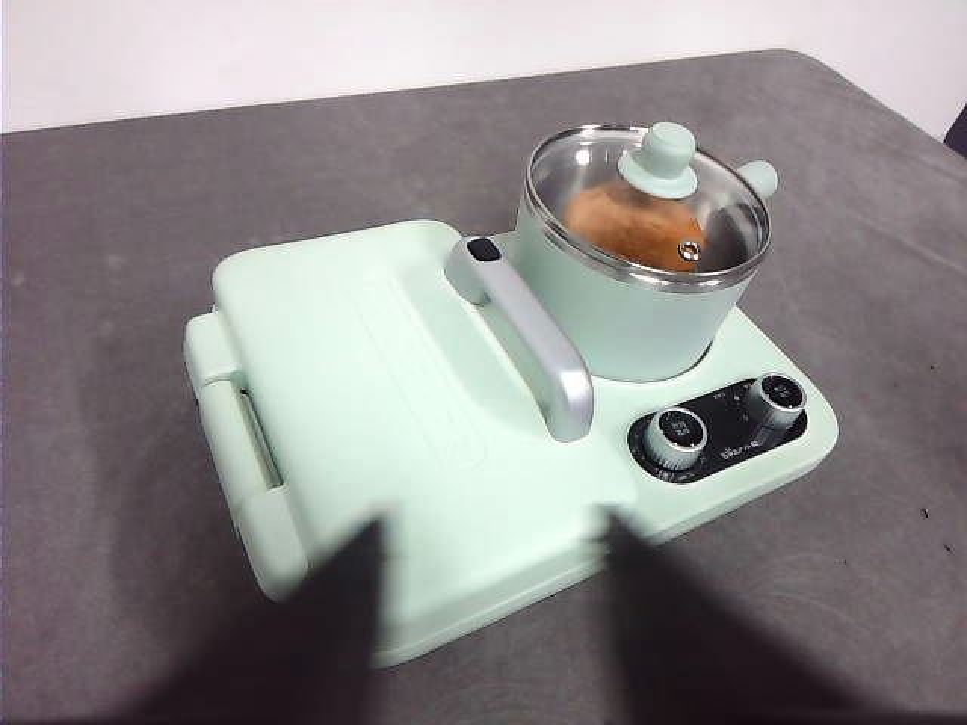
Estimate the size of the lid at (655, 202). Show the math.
Physical span ≈ 15.1 cm
Endpoints: (528, 177), (768, 225)
Apparent span = √((768 − 528)² + (225 − 177)²) = 245 px
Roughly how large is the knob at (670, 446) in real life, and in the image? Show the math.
Physical span ≈ 3.6 cm
Endpoints: (660, 466), (688, 411)
Apparent span = √((688 − 660)² + (466 − 411)²) = 62 px
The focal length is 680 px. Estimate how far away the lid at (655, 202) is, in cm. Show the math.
Depth = focal length × physical span / apparent span = 680 × 15.1 / 245 = 41.9 cm
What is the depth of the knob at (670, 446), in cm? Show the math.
Depth = focal length × physical span / apparent span = 680 × 3.6 / 62 = 39.5 cm
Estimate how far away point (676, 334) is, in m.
0.41
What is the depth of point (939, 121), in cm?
141.6
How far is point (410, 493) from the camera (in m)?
0.33
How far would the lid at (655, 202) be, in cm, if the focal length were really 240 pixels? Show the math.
Depth = focal length × physical span / apparent span = 240 × 15.1 / 245 = 14.8 cm
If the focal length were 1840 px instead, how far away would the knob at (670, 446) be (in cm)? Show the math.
Depth = focal length × physical span / apparent span = 1840 × 3.6 / 62 = 106.8 cm
